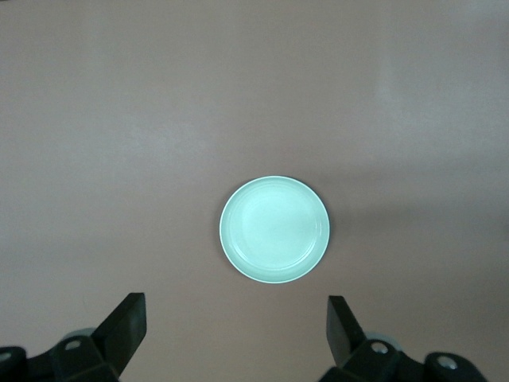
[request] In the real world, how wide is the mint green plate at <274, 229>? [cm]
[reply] 20.2
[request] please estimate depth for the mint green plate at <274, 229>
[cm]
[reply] 58.6
